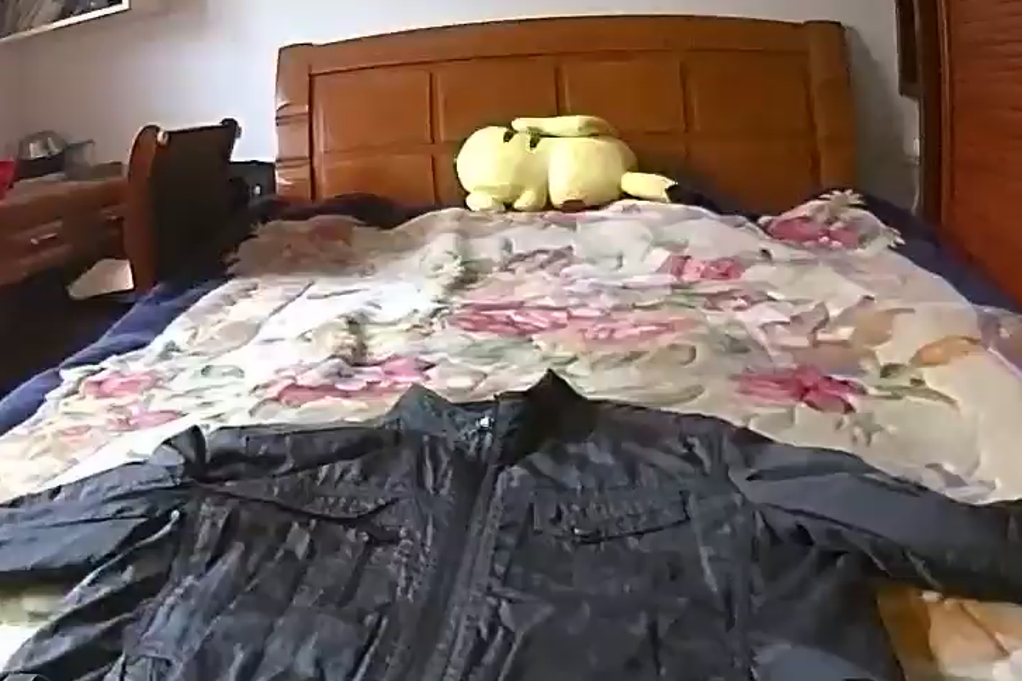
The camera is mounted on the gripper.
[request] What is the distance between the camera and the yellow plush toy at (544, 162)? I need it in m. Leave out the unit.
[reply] 1.771
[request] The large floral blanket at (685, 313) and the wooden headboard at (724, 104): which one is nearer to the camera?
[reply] large floral blanket
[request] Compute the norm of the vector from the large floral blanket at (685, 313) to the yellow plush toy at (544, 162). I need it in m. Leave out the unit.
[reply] 0.743
